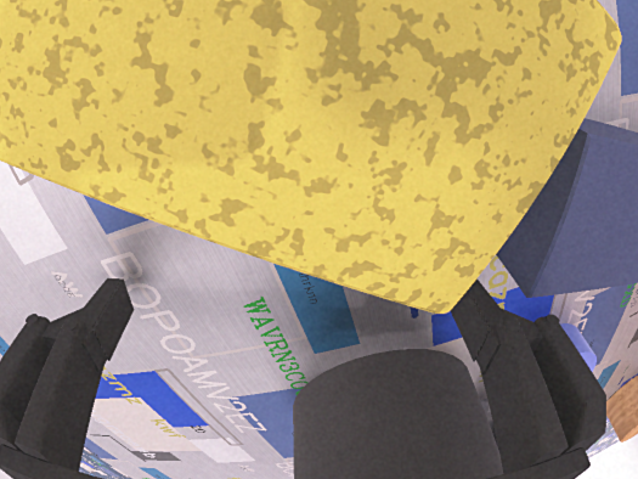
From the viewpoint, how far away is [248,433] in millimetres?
171

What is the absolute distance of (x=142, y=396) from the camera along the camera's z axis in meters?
0.150

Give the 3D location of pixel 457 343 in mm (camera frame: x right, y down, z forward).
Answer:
(58, 44, 137)

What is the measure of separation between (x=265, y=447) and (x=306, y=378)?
80 mm

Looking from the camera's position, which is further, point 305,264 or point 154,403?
point 154,403

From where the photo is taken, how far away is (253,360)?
0.438 ft

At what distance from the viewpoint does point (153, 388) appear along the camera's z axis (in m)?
0.145

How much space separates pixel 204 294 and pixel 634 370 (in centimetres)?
32.3

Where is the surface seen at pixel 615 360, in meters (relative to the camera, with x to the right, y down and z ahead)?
(0.206, 0.085, 0.176)

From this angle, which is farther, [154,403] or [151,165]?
[154,403]

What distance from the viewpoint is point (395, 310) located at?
0.122 m

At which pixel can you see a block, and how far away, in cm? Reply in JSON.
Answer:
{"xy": [600, 214], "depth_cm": 7.5}

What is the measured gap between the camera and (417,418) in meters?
0.109

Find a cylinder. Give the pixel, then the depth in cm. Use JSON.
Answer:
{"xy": [634, 406], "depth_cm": 18.8}

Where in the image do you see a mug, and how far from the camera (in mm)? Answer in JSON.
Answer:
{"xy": [390, 428], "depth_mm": 107}

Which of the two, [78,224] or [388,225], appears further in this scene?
[78,224]

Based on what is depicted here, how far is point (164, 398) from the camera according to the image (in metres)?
0.150

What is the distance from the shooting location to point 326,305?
4.67 inches

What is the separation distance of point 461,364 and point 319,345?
0.213ft

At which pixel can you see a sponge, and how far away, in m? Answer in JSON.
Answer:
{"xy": [293, 90], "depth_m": 0.042}

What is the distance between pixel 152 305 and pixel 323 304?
61 millimetres
